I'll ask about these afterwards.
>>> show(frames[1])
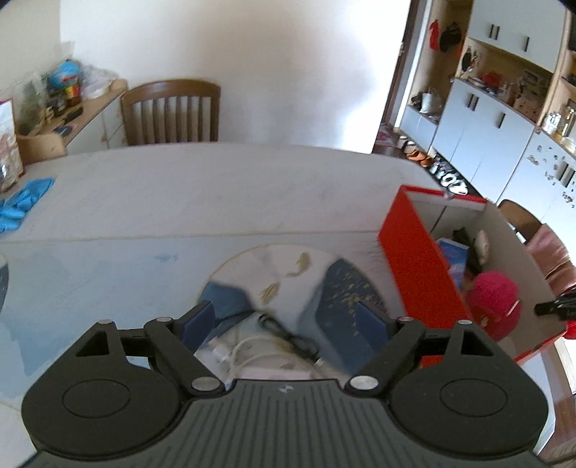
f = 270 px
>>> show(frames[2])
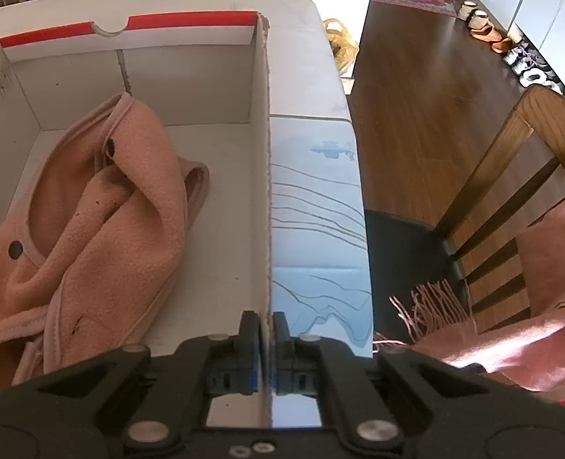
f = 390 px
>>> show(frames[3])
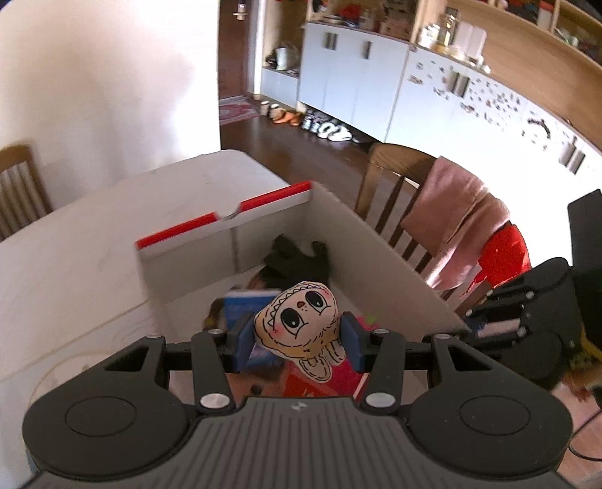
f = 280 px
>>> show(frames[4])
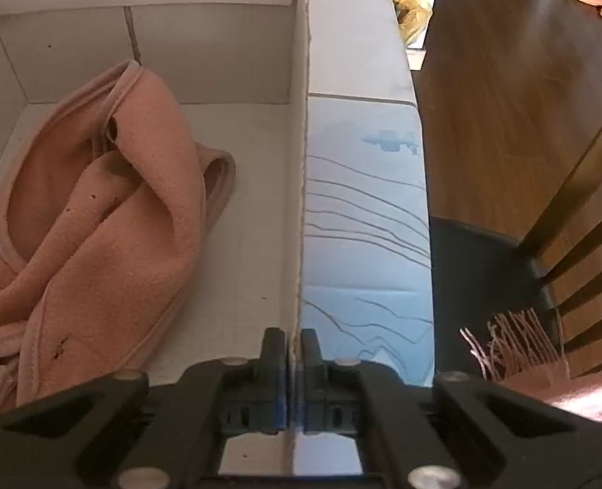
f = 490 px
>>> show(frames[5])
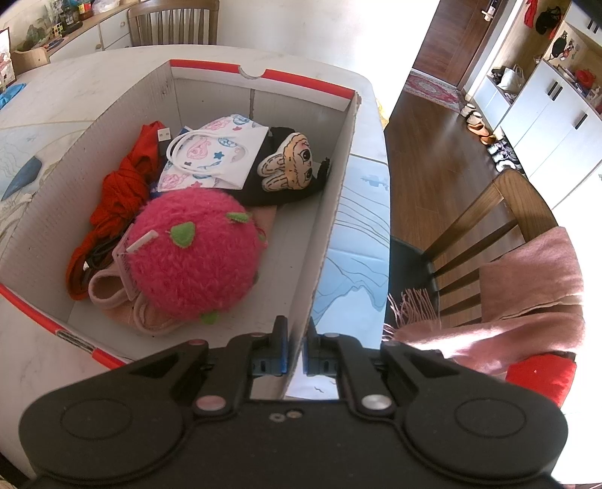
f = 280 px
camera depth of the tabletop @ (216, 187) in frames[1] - 47cm
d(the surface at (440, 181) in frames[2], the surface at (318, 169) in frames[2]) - 114cm
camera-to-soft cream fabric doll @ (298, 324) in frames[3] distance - 13cm
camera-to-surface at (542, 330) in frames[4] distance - 59cm
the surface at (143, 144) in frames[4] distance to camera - 23cm
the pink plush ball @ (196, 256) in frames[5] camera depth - 15cm
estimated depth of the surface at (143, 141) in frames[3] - 102cm
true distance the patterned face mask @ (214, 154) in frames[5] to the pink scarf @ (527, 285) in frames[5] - 49cm
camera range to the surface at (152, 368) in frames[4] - 23cm
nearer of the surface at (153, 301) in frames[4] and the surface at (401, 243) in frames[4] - The surface at (153, 301) in frames[4]
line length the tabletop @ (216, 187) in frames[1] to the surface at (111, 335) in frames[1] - 42cm
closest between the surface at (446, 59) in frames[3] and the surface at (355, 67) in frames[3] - The surface at (446, 59) in frames[3]
